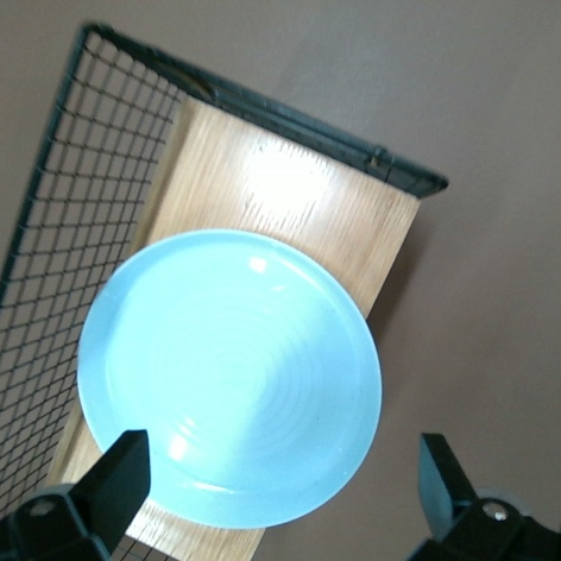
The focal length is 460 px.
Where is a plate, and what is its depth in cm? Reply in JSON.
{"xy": [225, 346], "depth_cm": 28.3}
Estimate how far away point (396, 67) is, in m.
0.405
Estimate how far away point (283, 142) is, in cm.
26.8
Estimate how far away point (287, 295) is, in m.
0.274
